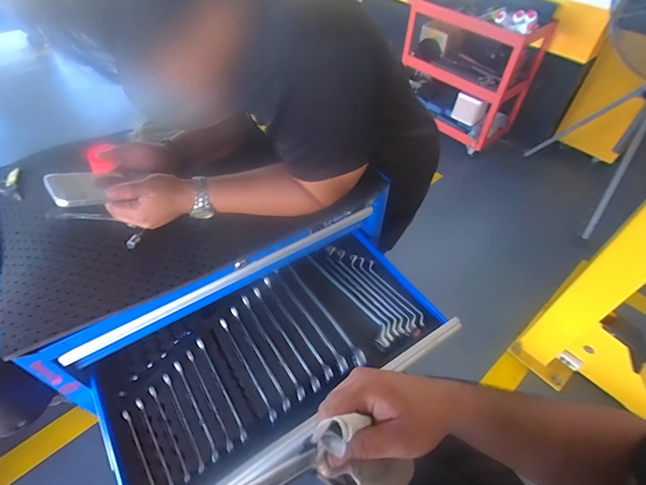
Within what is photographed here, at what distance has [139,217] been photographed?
0.575m

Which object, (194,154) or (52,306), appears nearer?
(52,306)

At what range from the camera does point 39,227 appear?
64.3 cm

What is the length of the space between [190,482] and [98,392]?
8.79 inches

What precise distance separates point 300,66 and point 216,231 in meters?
0.347

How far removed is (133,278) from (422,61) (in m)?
2.464

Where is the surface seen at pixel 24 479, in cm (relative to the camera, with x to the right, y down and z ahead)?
(-105.4, 83.5, 131.1)

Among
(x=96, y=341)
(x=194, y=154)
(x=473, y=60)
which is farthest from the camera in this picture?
(x=473, y=60)

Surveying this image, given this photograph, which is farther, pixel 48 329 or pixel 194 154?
pixel 194 154

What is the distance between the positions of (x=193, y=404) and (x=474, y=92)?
257.8 centimetres

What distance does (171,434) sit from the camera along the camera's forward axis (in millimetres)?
596

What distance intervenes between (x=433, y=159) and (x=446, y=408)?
741 mm

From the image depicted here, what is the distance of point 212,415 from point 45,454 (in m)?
1.193

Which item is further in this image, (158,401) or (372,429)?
(158,401)

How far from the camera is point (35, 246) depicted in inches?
24.27

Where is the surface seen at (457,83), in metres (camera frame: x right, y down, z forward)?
(0.909, -1.073, 2.510)

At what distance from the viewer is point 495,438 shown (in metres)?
0.364

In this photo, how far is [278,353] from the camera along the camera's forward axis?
68.7 cm

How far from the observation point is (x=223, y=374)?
65.9cm

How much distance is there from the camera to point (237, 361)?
0.674 metres

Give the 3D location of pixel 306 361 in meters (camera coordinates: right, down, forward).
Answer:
(-0.029, 0.217, 0.676)

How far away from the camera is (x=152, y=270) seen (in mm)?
599

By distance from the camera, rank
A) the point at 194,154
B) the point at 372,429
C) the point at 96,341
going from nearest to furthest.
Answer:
the point at 372,429 < the point at 96,341 < the point at 194,154
